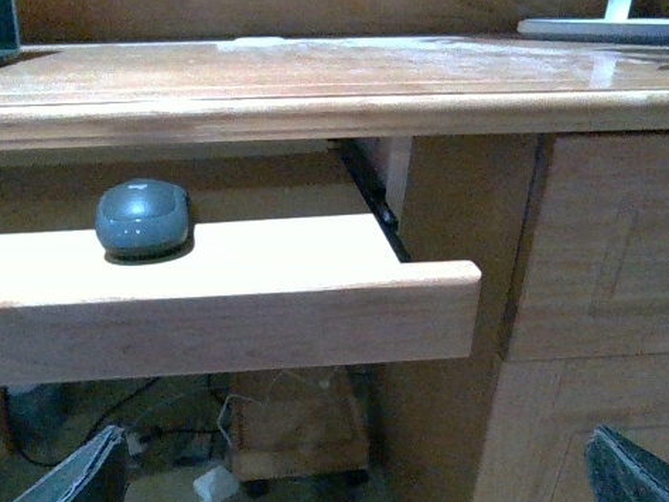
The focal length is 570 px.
**Question:** Tell me which way, left or right, the TCP should go for the mouse @ x=143, y=212.
[1] right [2] left
**Answer:** [2] left

**Question:** Along the tool's pointing axis, how far past the tip is the mouse @ x=143, y=212?
[1] 24.0 cm [2] 13.1 cm
**Answer:** [1] 24.0 cm

